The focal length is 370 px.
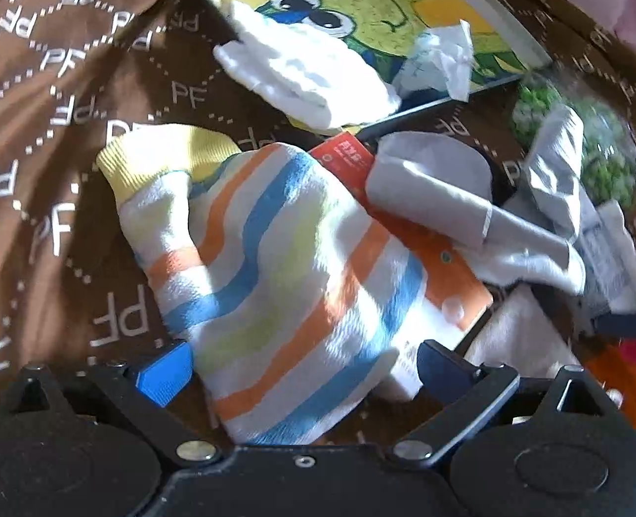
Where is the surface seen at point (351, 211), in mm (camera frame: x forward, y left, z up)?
(159, -14, 20)

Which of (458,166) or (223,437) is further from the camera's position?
(458,166)

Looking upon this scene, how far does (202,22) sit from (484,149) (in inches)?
11.21

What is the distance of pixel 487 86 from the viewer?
0.286 meters

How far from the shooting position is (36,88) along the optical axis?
171mm

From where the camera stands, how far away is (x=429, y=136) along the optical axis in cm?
20.3

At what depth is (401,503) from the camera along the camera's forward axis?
4.8cm

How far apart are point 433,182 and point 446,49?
0.164 metres

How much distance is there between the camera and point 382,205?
0.170m

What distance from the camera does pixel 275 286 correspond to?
15.5cm

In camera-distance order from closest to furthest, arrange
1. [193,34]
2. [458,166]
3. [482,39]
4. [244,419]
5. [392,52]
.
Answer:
[244,419] < [458,166] < [193,34] < [392,52] < [482,39]

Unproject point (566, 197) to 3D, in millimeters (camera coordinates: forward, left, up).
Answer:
(158, -129, 31)

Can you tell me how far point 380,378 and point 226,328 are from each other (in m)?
0.069

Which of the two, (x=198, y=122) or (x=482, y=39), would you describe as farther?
(x=482, y=39)

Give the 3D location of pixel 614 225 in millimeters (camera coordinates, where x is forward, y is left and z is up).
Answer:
(208, -220, 24)

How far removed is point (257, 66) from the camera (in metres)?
0.204

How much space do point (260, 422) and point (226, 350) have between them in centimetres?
3.4

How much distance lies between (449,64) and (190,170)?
206 mm

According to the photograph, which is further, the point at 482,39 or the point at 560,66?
the point at 482,39

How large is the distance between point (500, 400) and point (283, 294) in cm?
9.8

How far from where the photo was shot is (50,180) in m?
0.165

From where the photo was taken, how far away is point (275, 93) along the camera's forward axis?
20.1cm

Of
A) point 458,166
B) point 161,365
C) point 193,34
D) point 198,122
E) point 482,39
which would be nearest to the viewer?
point 161,365
